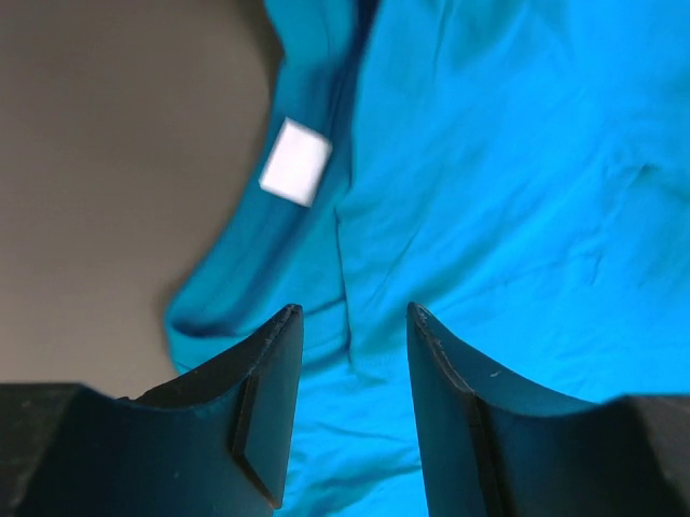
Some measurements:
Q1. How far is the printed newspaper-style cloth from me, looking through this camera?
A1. This image doesn't seem to have a printed newspaper-style cloth in it.

Q2. Camera distance of point (285, 105)?
A2. about 6.0 in

Q3. quick check: point (647, 209) or point (18, 269) closer to cam?
A3. point (18, 269)

Q4. Where in the image can you see a white label?
A4. (297, 162)

